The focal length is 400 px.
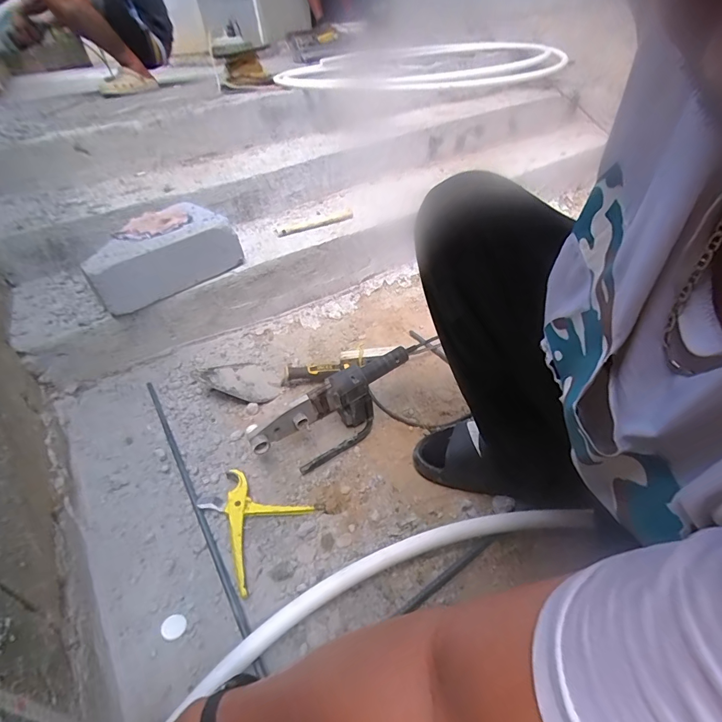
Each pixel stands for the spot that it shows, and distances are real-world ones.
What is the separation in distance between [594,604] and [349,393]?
56.1cm

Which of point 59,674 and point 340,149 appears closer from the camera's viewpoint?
point 59,674

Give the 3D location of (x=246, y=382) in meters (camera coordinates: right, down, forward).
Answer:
(-0.242, 0.046, 0.853)

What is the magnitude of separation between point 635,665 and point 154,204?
1178mm

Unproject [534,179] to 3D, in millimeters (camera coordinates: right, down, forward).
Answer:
(603, -632, 1405)

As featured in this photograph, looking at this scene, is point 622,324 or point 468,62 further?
point 468,62

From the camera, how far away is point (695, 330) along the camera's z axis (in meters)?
0.217

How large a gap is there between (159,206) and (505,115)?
4.339 ft

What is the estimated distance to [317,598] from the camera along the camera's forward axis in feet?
1.723

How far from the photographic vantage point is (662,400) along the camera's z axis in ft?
0.738

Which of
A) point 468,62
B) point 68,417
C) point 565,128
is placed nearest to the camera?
point 68,417

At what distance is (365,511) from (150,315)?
59.3 centimetres

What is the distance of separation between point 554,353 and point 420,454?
0.417 meters

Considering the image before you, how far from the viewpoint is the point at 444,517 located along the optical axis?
0.639 meters

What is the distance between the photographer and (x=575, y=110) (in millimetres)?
1687

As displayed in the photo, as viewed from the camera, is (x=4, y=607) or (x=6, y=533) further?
(x=6, y=533)

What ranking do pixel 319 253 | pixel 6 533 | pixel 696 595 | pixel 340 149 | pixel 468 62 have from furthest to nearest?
pixel 468 62 > pixel 340 149 > pixel 319 253 > pixel 6 533 > pixel 696 595

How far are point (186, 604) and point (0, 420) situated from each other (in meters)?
0.364

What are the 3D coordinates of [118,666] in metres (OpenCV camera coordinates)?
(-0.306, 0.385, 0.509)

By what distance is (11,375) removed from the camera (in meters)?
0.685

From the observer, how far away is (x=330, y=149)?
127.6 centimetres

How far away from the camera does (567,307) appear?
0.305m

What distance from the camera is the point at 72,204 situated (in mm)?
1050
